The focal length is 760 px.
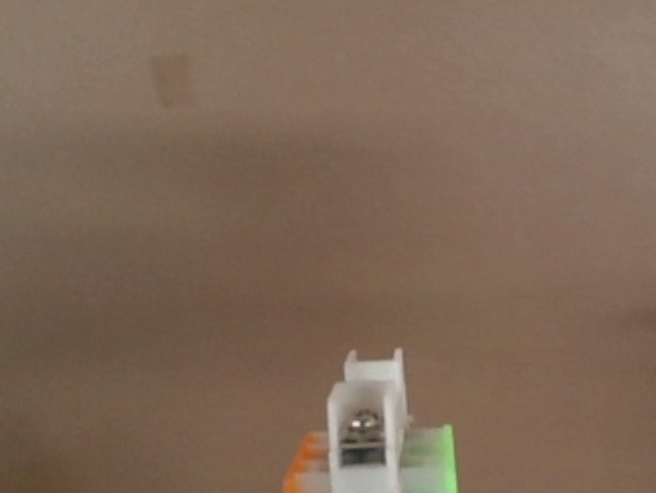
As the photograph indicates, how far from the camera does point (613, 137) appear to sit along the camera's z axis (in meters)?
0.447

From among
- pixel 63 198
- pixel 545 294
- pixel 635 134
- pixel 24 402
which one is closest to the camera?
pixel 635 134

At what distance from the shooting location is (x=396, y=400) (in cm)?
13.9

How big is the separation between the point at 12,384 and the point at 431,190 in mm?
316

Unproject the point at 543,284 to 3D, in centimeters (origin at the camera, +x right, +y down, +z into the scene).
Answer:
(13.7, 2.4, 47.2)

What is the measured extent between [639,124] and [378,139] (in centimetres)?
15.7

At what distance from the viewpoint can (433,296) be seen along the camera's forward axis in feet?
1.593

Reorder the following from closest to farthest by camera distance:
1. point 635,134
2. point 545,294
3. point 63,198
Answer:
point 635,134 → point 545,294 → point 63,198

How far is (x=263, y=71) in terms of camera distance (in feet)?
1.549

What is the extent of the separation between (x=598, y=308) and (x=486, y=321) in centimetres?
7.3

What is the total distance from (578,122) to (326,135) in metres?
0.153

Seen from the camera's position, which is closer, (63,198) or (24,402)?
(63,198)

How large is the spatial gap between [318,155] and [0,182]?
0.662 feet

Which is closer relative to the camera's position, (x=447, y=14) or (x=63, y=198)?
(x=447, y=14)

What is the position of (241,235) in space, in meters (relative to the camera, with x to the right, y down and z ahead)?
(-0.053, -0.006, 0.496)

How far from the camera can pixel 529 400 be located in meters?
0.490

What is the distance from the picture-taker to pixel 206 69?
0.477 m

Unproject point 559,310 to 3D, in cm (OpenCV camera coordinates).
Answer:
(14.9, 4.1, 47.4)

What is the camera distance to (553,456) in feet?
1.628

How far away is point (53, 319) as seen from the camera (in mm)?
529

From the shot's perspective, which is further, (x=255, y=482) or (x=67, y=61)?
(x=255, y=482)

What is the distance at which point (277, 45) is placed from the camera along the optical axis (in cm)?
46.8

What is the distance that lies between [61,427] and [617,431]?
1.261 feet
